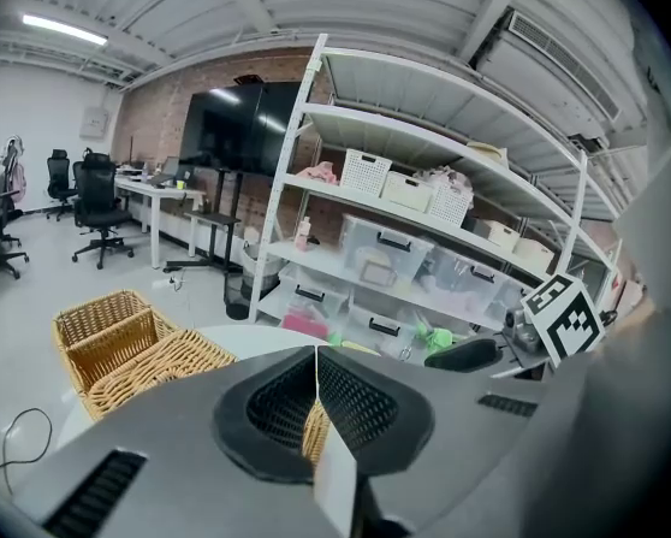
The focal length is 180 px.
**Question:** For the surface at column 211, row 237 and the surface at column 165, row 229, whose distance to the camera is larger?
**Answer:** surface at column 165, row 229

**Question:** Find the distance between the surface at column 195, row 117 and the camera. In m, please.
**Answer:** 1.030

**Question:** How far is the surface at column 257, row 197 located from the surface at column 219, row 134 (m)?
**Answer:** 0.692

